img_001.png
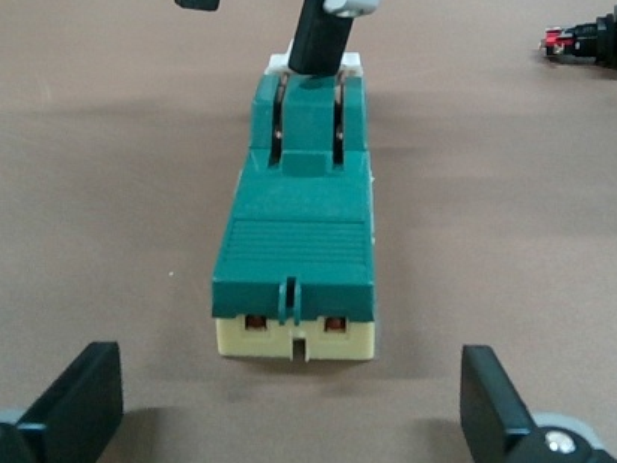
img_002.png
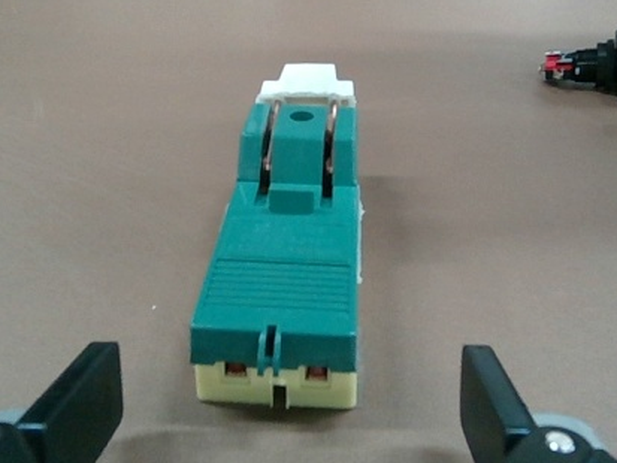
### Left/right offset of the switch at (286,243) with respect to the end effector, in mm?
left by 2 millimetres

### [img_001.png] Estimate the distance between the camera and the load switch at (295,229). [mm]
167 millimetres

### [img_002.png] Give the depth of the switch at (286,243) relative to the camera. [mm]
174 millimetres

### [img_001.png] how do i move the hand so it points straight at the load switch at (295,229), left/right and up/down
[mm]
right by 1 millimetre / up by 42 millimetres

